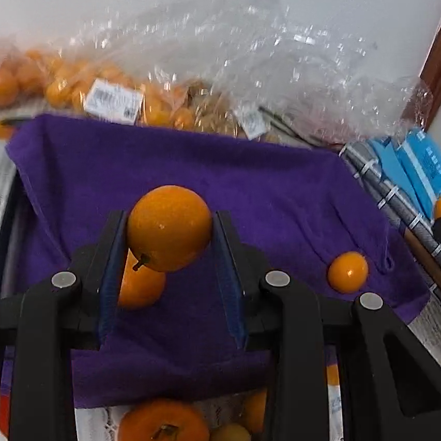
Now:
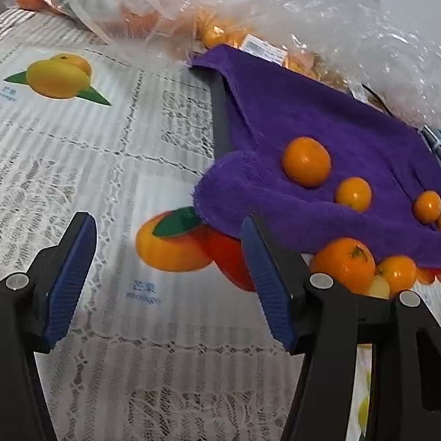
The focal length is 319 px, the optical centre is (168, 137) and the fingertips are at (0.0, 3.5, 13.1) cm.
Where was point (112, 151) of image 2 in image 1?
out of view
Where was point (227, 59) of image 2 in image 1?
[37, 139]
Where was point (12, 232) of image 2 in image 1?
out of view
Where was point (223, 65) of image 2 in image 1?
[26, 151]
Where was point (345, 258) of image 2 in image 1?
out of view
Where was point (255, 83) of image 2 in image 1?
[86, 157]
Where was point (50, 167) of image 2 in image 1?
out of view
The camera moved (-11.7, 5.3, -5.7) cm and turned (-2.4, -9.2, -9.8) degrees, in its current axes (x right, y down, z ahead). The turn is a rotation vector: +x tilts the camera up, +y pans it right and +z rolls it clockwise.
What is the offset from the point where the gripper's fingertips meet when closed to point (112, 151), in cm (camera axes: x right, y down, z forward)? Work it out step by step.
Same point in image 1: out of view, so can't triangulate
Depth ≈ 21.0 cm
Right of the camera = (x - centre x) * depth / focal length = (112 - 168) * 21.0 / 319 = -3.7 cm
Down from the camera = (y - centre y) * depth / focal length = (151 - 137) * 21.0 / 319 = 0.9 cm
Offset = (right, down, depth) - fingertips = (-3.7, 0.9, 21.0) - (0.0, 3.5, 13.1) = (-3.7, -2.6, 7.9) cm
Between the fingers? no
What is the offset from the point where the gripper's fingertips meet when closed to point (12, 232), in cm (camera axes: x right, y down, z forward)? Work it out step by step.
Same point in image 1: out of view, so can't triangulate
Depth ≈ 14.3 cm
Right of the camera ≈ -8.0 cm
Down from the camera ≈ 4.8 cm
Offset = (right, down, depth) - fingertips = (-8.0, 4.8, 14.3) - (0.0, 3.5, 13.1) = (-8.0, 1.3, 1.2) cm
Between the fingers? no
